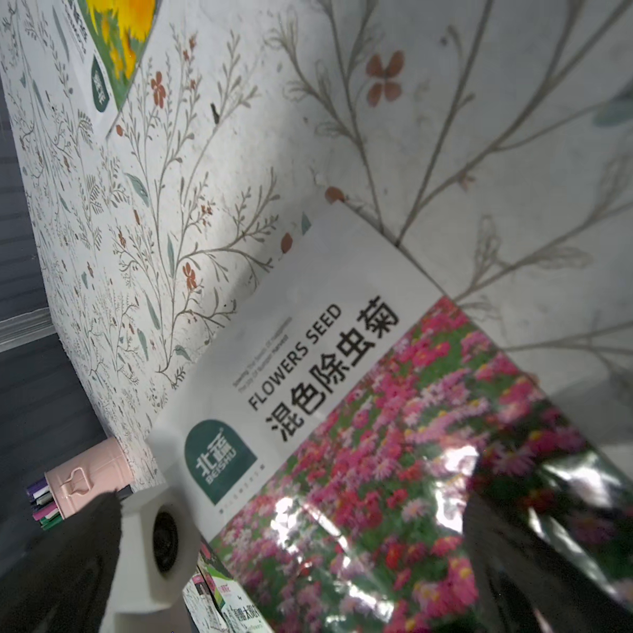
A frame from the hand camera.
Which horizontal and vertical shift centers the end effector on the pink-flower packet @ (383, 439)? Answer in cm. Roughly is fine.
3 cm to the right, 0 cm up
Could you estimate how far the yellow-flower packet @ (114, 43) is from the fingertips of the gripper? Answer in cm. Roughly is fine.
23 cm
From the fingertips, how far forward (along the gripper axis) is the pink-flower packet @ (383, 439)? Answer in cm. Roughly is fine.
2 cm
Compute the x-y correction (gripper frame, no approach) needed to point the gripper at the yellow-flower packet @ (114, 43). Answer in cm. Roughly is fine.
10 cm to the left, 12 cm up
